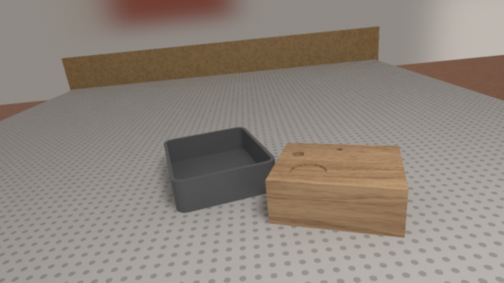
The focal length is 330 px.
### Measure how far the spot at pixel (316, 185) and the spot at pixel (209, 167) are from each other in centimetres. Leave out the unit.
20.0

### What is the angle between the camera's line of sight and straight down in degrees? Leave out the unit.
69

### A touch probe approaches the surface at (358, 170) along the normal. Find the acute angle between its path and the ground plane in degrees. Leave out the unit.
90

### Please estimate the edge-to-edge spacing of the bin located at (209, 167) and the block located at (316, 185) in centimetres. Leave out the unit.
1.0

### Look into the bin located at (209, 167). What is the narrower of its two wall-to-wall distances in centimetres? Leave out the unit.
11.2

